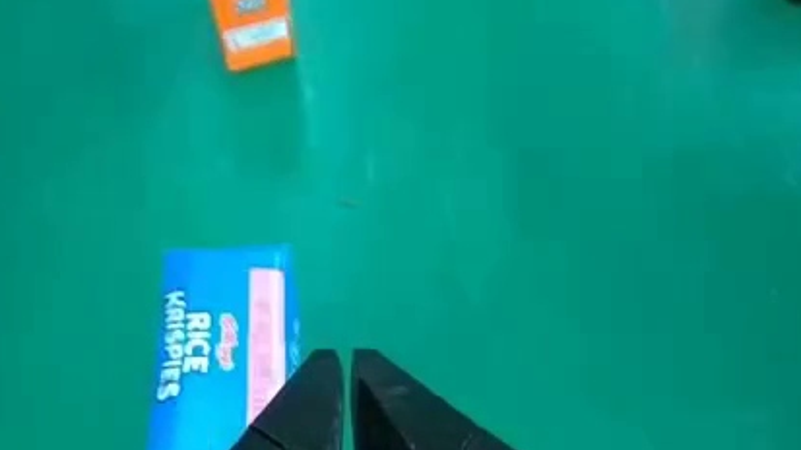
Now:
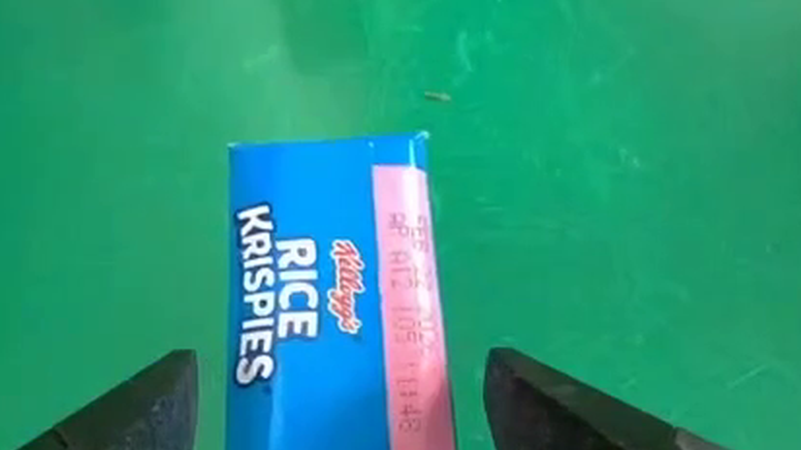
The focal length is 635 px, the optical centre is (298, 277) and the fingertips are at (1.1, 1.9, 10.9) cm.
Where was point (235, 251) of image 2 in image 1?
[161, 318]
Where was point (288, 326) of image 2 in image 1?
[190, 366]
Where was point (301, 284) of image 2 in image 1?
[200, 340]
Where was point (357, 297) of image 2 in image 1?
[233, 349]
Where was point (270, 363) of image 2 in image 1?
[177, 388]
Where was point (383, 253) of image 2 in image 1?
[251, 322]
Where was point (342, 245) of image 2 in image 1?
[226, 317]
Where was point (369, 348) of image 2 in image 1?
[239, 380]
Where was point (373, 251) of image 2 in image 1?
[245, 321]
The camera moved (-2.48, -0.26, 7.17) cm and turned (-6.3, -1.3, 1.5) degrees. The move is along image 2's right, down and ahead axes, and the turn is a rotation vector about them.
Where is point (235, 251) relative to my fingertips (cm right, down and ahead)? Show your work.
In image 1: (161, 318)
Lens distortion: small
Without the rotation = (161, 318) rotated by (6.3, 1.3, -1.5) degrees = (176, 251)
Disparity in x = 176 - 235 = -59 px
Pixels from centre = 176 - 298 = -122 px
Depth = (focal length × move right - pixels from centre × move ahead) / disparity = (635 × (-2.48) - (-122) × 7.17) / (-59) = (-1574.8 - (-874.74)) / (-59) = -700.06 / (-59) = 11.9 cm
Right of the camera = (x - centre x) × depth / focal length = (235 - 298) × 11.9 / 635 = -1.2 cm
Down from the camera = (y - centre y) × depth / focal length = (251 - 277) × 11.9 / 635 = -0.5 cm
From the fingertips = (right, down, depth) - fingertips = (-1.2, -0.5, 11.9) - (1.1, 1.9, 10.9) = (-2.3, -2.4, 1.0) cm
Would closing now pinch that exact spot? no
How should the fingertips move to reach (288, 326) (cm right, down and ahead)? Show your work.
In image 1: (190, 366)
Lens distortion: small
Without the rotation = (190, 366) rotated by (6.3, 1.3, -1.5) degrees = (207, 298)
Disparity in x = 207 - 288 = -81 px
Pixels from centre = 207 - 298 = -91 px
Depth = (focal length × move right - pixels from centre × move ahead) / disparity = (635 × (-2.48) - (-91) × 7.17) / (-81) = (-1574.8 - (-652.47)) / (-81) = -922.33 / (-81) = 11.4 cm
Right of the camera = (x - centre x) × depth / focal length = (288 - 298) × 11.4 / 635 = -0.2 cm
Down from the camera = (y - centre y) × depth / focal length = (326 - 277) × 11.4 / 635 = 0.9 cm
From the fingertips = (right, down, depth) - fingertips = (-0.2, 0.9, 11.4) - (1.1, 1.9, 10.9) = (-1.3, -1.0, 0.5) cm
Would closing now pinch that exact spot? maybe
